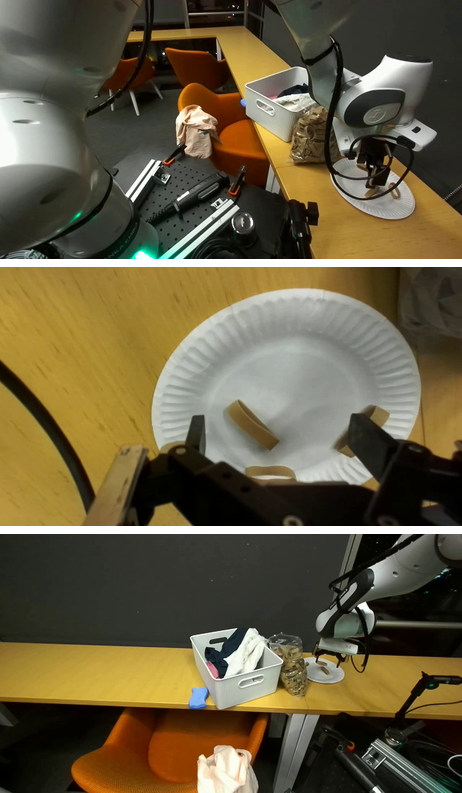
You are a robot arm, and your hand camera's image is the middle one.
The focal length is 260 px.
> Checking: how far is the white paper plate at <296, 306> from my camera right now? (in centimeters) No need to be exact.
About 19cm
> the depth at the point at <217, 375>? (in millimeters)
About 222mm
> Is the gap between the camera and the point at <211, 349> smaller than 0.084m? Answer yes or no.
No
